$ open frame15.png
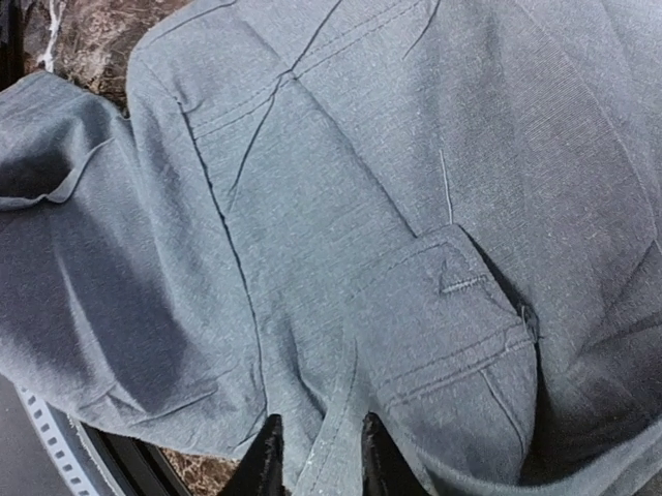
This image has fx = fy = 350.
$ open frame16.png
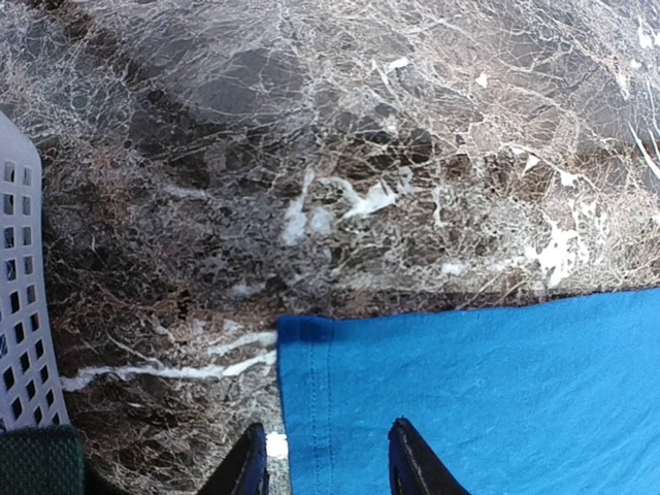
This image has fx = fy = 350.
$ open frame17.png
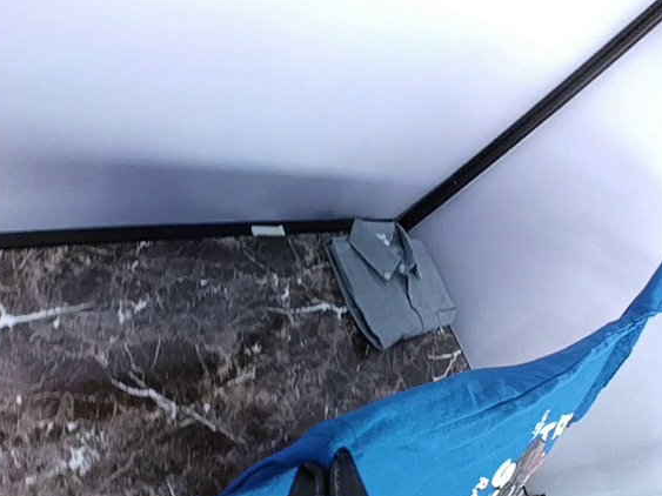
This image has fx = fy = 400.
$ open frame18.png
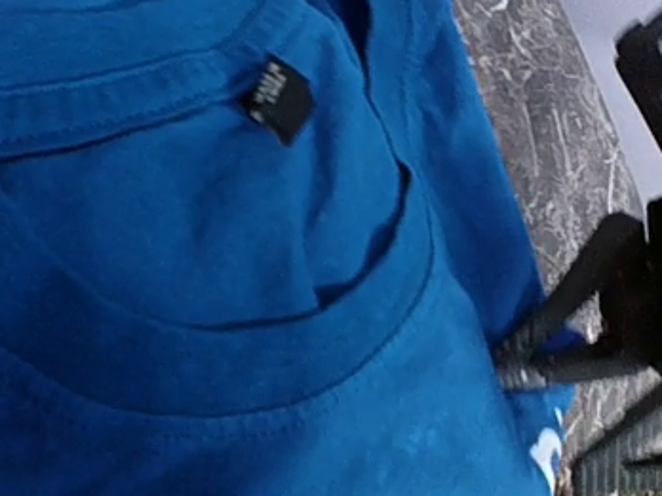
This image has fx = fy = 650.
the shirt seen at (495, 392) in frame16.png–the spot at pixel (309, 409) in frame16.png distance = 8.4 cm.
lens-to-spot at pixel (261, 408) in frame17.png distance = 46.3 cm.
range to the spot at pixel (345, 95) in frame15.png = 12.7 cm.
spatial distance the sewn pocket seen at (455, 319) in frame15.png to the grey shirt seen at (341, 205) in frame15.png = 5.6 cm.
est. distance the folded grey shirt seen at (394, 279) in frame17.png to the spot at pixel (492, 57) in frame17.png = 41.4 cm.
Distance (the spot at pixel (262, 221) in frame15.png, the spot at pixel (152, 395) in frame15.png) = 8.0 cm.
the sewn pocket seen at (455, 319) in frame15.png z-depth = 10.6 cm.
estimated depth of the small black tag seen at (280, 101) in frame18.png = 15.4 cm.
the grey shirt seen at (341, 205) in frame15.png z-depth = 12.7 cm.
